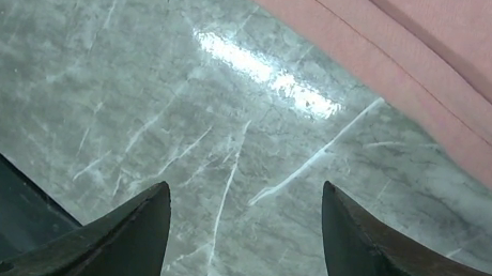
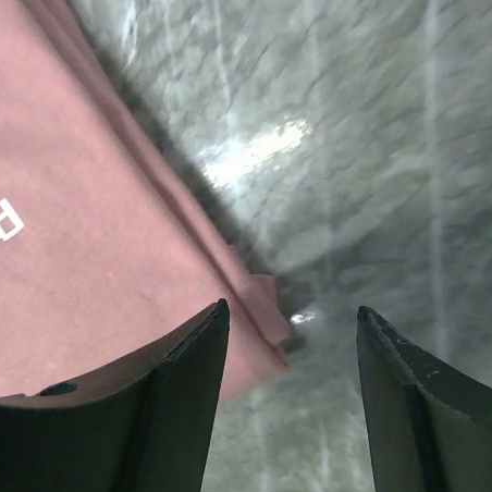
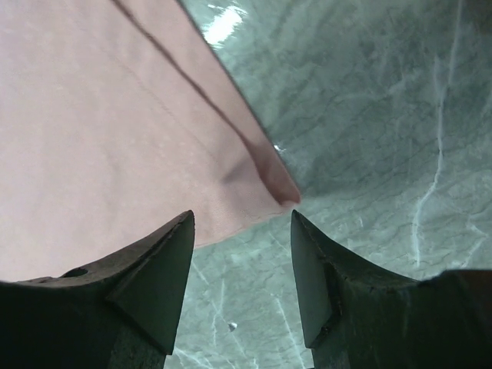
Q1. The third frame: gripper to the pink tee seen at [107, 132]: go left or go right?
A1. left

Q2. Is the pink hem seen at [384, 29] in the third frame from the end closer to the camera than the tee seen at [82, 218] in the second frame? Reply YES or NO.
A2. NO

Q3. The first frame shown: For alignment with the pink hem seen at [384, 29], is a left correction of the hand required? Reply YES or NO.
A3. NO

